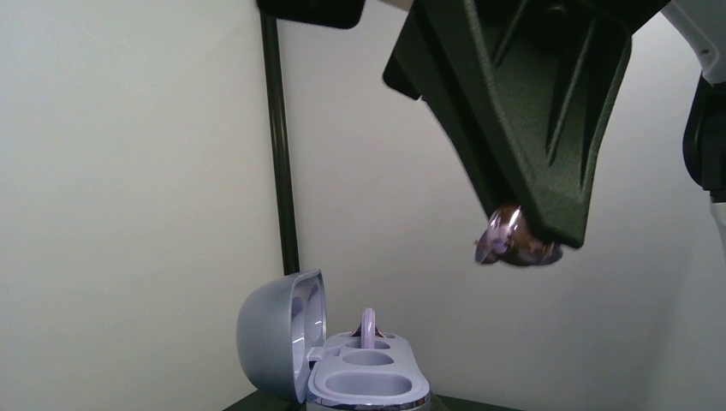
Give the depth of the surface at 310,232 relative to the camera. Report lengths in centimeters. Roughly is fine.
88 centimeters.
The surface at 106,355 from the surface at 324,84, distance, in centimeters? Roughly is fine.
65 centimeters.
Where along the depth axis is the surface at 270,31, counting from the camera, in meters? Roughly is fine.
0.89 meters.
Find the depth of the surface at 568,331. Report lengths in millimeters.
611 millimeters.
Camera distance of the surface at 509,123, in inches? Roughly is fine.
4 inches.
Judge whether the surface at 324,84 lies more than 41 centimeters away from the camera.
Yes.
